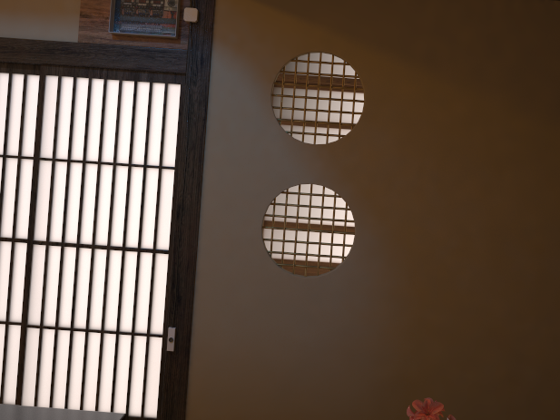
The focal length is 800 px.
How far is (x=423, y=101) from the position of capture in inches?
140

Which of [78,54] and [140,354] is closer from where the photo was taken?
[78,54]

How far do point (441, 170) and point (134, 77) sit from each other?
1.45 metres

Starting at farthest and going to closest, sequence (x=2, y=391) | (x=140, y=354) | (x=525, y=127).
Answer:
(x=140, y=354), (x=2, y=391), (x=525, y=127)

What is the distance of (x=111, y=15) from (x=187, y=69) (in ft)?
1.35

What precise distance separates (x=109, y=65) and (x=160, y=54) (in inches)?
9.2

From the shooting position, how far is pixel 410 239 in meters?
3.59

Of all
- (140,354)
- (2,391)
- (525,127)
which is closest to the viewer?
(525,127)

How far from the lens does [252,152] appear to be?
3.62m

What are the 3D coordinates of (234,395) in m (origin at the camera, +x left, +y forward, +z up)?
(0.20, 3.67, -0.83)

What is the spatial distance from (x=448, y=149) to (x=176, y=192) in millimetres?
1240

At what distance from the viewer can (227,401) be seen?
368 cm

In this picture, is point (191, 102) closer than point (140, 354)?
Yes

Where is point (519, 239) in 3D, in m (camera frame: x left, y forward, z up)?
(-1.07, 3.56, -0.13)

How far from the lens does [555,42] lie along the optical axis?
11.5ft

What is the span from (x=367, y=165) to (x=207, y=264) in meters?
0.84

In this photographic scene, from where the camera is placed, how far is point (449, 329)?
11.8ft

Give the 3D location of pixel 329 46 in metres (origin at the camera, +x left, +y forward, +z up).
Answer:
(-0.22, 3.57, 0.73)

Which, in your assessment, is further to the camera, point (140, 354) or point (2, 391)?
point (140, 354)

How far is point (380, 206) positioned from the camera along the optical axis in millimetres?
3593

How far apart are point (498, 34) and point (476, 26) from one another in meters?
0.11

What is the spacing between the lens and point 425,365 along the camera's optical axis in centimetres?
362

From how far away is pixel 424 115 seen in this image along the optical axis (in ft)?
11.7
